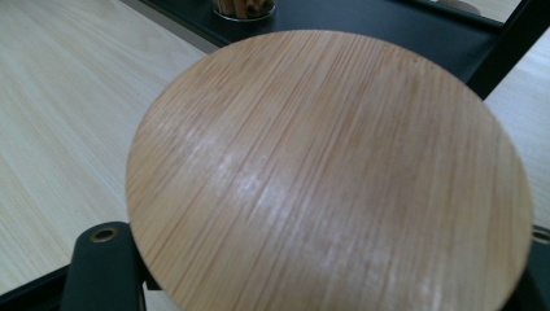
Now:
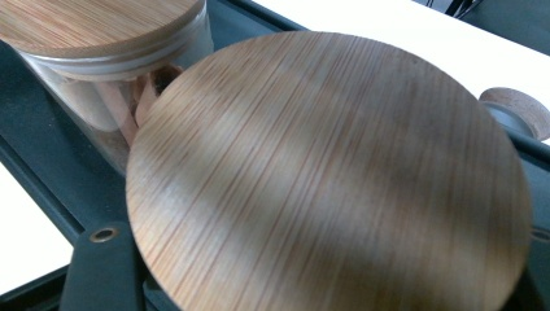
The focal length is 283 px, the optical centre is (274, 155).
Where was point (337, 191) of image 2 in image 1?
moved
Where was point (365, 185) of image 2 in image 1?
moved
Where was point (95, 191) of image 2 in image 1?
[209, 23]
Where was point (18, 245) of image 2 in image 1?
[169, 47]
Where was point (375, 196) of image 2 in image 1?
moved
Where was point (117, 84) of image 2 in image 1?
out of view
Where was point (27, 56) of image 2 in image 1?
out of view
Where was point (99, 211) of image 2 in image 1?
[213, 29]
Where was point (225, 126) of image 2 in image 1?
moved
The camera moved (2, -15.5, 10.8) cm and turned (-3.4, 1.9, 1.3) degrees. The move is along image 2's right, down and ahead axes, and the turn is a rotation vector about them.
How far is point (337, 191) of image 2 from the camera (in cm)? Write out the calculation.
Same point in image 1: it moved, so can't triangulate
Depth by eye ≈ 6.0 cm
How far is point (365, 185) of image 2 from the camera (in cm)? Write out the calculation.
Same point in image 1: it moved, so can't triangulate
Depth by eye ≈ 6.1 cm
